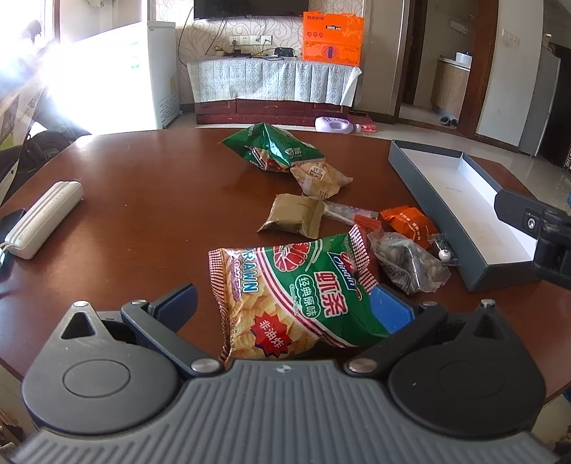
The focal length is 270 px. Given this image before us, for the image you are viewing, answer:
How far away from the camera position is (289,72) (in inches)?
65.62

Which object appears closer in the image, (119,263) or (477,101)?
(119,263)

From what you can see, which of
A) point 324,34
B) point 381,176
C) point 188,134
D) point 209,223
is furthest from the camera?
point 324,34

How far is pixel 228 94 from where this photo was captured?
179.3 centimetres

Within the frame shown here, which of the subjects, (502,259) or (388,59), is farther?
(388,59)

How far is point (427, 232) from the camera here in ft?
0.955

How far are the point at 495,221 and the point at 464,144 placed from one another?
2.428 metres

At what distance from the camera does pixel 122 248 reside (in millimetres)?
270

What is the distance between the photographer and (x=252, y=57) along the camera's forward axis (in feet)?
5.796

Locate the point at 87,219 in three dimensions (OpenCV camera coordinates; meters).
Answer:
(-0.284, -0.007, 0.305)

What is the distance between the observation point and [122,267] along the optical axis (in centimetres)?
24.8

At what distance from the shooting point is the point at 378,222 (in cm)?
31.2

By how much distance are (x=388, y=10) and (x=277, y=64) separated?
115.0cm

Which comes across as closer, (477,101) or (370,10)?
(370,10)

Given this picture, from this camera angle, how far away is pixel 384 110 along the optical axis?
2195 millimetres

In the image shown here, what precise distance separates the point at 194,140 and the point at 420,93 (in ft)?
12.538

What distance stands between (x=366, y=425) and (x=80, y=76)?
239.5 centimetres

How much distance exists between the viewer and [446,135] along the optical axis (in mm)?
2228

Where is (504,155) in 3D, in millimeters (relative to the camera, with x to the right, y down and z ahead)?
(2382, -743, 2086)

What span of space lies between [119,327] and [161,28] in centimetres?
219.2

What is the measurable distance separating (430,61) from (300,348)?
162.29 inches

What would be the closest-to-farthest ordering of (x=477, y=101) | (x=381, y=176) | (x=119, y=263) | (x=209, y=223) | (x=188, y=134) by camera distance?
(x=119, y=263) → (x=209, y=223) → (x=381, y=176) → (x=188, y=134) → (x=477, y=101)

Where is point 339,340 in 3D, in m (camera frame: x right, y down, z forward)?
(0.037, 0.079, 0.166)
